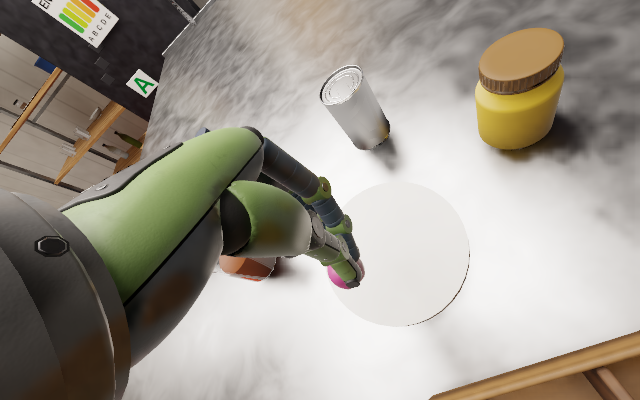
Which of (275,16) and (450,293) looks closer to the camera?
(450,293)

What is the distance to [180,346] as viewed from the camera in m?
0.393

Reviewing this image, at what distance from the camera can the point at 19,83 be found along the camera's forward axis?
238.2 centimetres

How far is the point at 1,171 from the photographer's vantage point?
2.951 m

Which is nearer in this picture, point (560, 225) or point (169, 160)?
point (169, 160)

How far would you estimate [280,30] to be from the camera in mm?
691

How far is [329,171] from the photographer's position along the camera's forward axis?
0.371m

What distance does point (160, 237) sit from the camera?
0.056m

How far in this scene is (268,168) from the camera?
0.443ft

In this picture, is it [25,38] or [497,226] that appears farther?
[25,38]

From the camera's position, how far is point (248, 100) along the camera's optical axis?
621mm

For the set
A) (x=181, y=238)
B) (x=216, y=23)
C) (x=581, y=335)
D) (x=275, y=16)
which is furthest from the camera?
(x=216, y=23)

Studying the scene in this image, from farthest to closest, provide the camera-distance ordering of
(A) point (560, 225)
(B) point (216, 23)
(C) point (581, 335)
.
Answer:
(B) point (216, 23) → (A) point (560, 225) → (C) point (581, 335)

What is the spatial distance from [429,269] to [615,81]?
23.8cm

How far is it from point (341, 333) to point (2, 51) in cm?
370.7

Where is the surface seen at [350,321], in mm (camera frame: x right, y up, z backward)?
(33, -130, -265)

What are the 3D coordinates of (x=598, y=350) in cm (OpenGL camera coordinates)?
(16.2, -8.8, -14.5)

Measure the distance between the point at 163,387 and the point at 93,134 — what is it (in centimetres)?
272.6

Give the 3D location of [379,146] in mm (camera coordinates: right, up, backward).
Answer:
(81, 73, -340)

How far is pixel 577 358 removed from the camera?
0.471ft

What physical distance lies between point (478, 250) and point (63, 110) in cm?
390.1

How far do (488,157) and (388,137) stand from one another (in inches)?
4.79

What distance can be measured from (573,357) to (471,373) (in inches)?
2.83
